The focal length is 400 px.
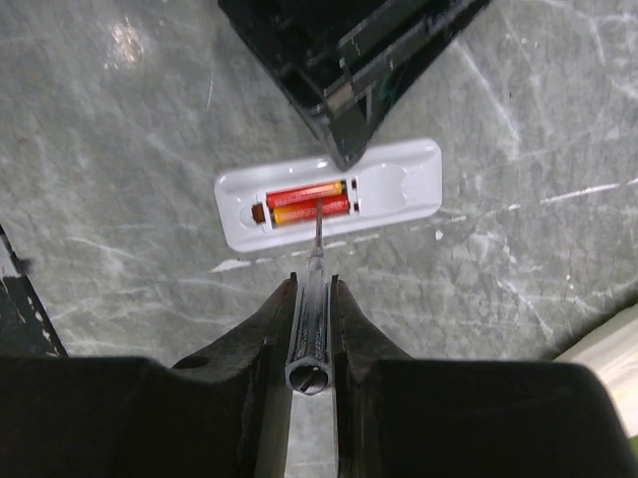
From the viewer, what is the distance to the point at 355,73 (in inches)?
5.12

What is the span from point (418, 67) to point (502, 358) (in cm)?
25.9

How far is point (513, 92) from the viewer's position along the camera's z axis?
24.1 cm

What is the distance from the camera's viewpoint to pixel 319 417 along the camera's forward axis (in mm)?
316

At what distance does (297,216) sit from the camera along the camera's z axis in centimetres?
22.6

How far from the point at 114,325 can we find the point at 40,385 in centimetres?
25.1

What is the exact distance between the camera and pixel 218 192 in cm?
22.4

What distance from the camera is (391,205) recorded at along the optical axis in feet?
0.79

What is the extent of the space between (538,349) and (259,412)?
0.33 meters

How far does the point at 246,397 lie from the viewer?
0.191ft

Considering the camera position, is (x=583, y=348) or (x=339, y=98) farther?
(x=583, y=348)

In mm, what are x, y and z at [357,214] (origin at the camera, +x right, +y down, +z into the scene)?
(23, -15, 240)

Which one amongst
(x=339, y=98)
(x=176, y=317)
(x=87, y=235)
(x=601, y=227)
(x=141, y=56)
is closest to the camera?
(x=339, y=98)

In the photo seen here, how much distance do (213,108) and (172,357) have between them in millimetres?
167

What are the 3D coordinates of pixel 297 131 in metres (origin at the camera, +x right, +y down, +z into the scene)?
(-0.012, -0.062, 0.228)

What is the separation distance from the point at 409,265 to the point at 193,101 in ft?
0.56

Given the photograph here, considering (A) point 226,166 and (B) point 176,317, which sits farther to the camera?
(B) point 176,317

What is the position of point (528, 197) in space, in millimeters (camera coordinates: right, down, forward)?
(145, -29, 271)

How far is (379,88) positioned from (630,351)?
268 mm

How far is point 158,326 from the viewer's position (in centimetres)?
26.2

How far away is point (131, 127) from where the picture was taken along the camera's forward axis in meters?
0.21

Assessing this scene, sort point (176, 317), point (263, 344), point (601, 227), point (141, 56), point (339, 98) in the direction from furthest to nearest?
point (601, 227) → point (176, 317) → point (141, 56) → point (339, 98) → point (263, 344)
